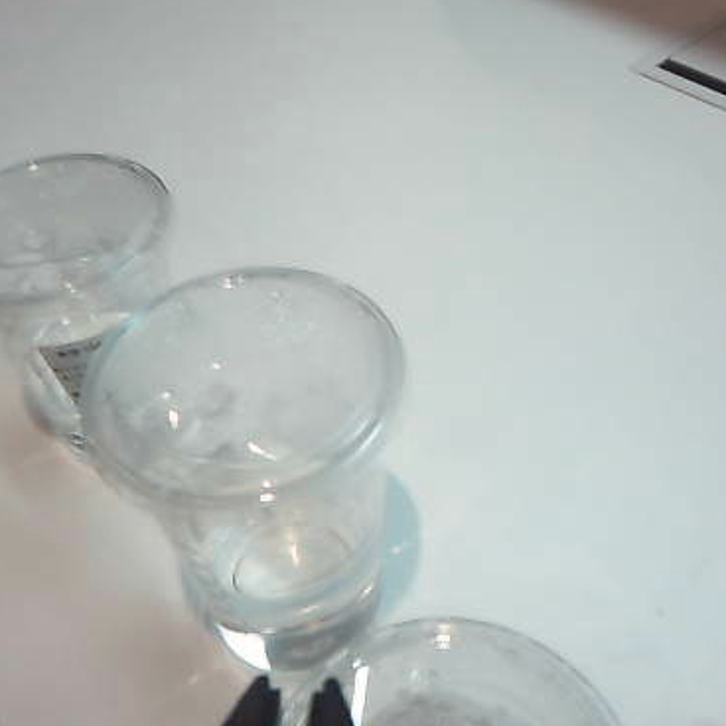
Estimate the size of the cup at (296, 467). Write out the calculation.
True size ~ 12.5 cm
Edge pixels: (169, 291), (377, 579)
Apparent size = sqrt((377 - 169)**2 + (579 - 291)**2) = 355 px
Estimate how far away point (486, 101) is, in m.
0.627
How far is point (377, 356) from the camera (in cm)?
26.0
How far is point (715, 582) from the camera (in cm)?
36.7
